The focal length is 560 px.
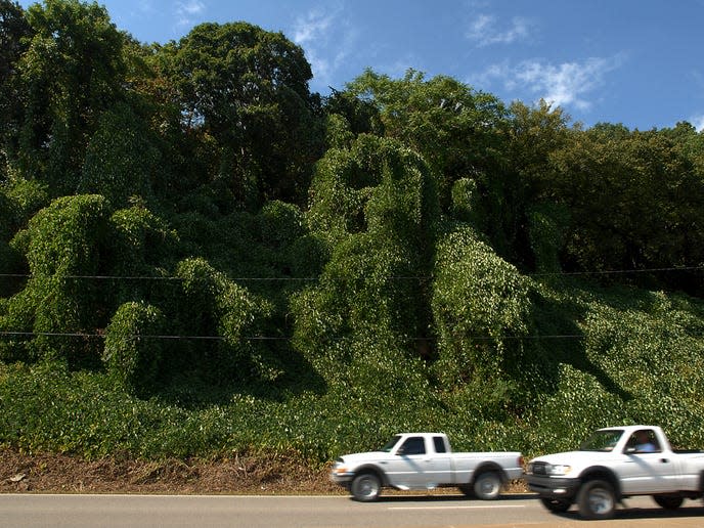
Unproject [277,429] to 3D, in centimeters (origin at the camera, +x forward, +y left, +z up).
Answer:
(1599, 213, -475)

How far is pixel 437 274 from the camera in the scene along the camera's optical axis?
2113 cm

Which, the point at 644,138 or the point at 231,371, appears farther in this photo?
the point at 644,138

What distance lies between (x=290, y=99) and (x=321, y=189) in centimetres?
567

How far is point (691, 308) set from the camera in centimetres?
2942

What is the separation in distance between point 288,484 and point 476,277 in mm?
9466

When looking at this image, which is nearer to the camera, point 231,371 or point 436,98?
point 231,371

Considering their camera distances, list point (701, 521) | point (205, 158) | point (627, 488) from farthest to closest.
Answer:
1. point (205, 158)
2. point (627, 488)
3. point (701, 521)

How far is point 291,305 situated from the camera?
20645 mm

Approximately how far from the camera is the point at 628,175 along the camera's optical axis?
32.0 meters

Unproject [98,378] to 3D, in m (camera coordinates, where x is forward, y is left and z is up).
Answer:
(16.80, 7.61, -3.43)

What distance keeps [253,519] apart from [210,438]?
21.9 ft

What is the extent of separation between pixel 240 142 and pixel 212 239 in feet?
24.0

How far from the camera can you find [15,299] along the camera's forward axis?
17.9 m

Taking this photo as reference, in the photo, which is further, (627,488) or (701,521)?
(627,488)

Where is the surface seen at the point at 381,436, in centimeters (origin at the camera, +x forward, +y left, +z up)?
(1601, -84, -497)

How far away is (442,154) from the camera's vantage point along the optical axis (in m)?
30.3

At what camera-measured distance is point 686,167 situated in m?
33.9

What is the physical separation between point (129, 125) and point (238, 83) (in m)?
7.11

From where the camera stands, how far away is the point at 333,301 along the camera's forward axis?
2043cm

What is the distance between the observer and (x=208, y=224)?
23107 millimetres

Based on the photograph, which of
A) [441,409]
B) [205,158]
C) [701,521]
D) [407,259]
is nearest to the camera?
[701,521]

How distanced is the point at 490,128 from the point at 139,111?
18.3 m
